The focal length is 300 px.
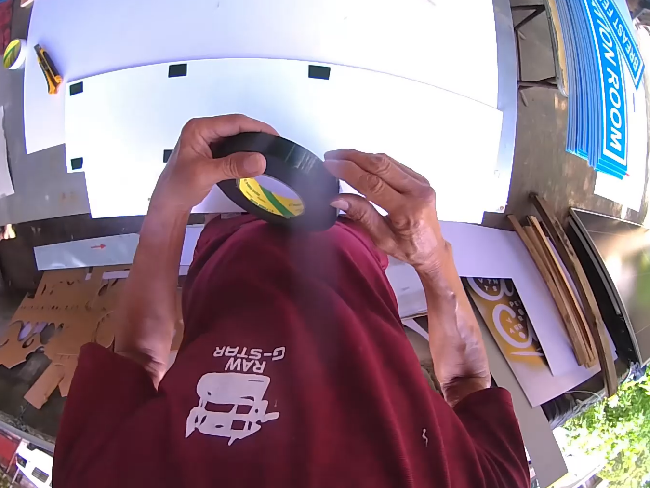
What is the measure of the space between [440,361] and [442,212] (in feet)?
1.000

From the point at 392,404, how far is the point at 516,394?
0.956 m

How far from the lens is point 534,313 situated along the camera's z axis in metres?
1.107

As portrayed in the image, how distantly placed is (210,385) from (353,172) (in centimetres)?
20.9

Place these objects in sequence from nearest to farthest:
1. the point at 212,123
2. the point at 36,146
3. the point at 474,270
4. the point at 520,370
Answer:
the point at 212,123
the point at 36,146
the point at 520,370
the point at 474,270

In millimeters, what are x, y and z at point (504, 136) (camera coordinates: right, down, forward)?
(391, -233, 521)

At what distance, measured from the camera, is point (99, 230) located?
1210 mm

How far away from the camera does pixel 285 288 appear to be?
29.0cm

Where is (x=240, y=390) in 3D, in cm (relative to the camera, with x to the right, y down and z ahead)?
(-5.8, 10.5, 18.8)

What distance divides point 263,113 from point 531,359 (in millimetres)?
1275

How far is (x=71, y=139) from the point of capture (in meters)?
0.407

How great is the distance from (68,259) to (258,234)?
168.3 centimetres

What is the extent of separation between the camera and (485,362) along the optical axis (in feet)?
1.147

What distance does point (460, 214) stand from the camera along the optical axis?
578 millimetres

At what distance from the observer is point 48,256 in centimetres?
122.1

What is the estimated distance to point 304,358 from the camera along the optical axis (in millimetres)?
214

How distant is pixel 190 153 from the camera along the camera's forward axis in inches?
9.57

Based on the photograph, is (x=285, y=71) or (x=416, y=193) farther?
(x=285, y=71)

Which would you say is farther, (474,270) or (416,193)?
(474,270)

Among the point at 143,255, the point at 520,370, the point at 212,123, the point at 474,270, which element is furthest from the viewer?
the point at 474,270

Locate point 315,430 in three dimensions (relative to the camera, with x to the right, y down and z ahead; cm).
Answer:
(-0.3, 11.6, 15.9)

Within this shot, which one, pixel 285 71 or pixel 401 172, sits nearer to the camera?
pixel 401 172

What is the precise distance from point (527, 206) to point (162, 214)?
5.925ft
